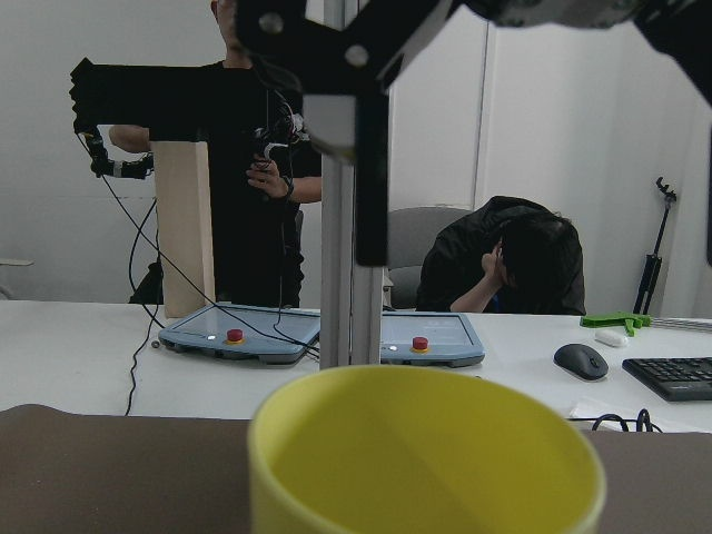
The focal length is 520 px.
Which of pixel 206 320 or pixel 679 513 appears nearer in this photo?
pixel 679 513

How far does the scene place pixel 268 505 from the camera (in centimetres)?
8.7

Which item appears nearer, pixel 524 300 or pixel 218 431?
pixel 218 431

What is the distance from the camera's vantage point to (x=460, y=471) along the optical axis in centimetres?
13.2

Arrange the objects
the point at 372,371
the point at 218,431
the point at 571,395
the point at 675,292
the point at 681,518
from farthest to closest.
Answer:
the point at 675,292
the point at 571,395
the point at 218,431
the point at 681,518
the point at 372,371

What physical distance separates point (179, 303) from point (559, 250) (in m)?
0.918

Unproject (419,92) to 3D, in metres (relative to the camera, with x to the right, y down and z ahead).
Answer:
(0.277, -0.776, 2.266)

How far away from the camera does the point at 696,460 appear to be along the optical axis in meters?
0.522

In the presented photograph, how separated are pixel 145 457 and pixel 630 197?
2.445 metres

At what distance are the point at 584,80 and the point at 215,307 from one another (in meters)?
1.939

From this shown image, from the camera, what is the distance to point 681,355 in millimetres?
1037

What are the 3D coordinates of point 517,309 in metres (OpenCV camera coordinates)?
(0.439, 0.108, 1.411)

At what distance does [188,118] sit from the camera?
1072 millimetres

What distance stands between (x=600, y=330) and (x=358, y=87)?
1020mm

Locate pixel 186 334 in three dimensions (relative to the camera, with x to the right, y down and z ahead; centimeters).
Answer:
(-33.3, 12.6, 101.4)

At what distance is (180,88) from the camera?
1056mm

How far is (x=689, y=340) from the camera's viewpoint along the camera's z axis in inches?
44.15

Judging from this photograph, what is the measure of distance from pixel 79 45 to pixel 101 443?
7.420 ft

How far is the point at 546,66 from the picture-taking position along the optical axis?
224.4cm

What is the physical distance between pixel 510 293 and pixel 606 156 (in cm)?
130.3

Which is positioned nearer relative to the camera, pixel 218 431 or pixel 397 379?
pixel 397 379

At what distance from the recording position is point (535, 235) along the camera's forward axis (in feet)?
4.274

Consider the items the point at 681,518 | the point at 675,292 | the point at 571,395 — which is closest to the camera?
the point at 681,518
